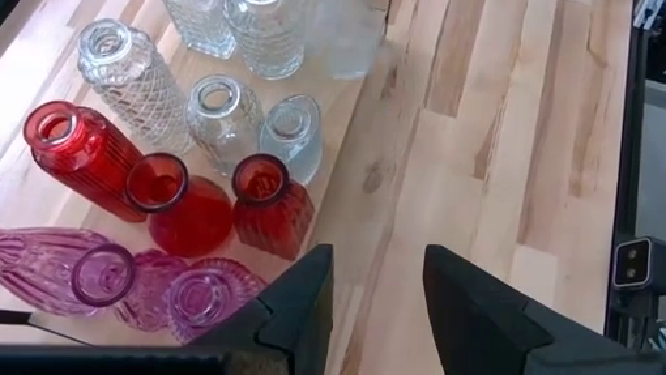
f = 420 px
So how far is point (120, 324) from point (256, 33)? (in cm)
26.8

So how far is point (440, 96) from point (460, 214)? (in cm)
14.1

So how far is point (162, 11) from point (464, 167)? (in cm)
40.4

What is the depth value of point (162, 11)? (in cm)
51.9

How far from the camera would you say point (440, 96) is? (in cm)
47.9

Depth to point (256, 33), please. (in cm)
36.6

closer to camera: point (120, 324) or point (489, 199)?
point (120, 324)

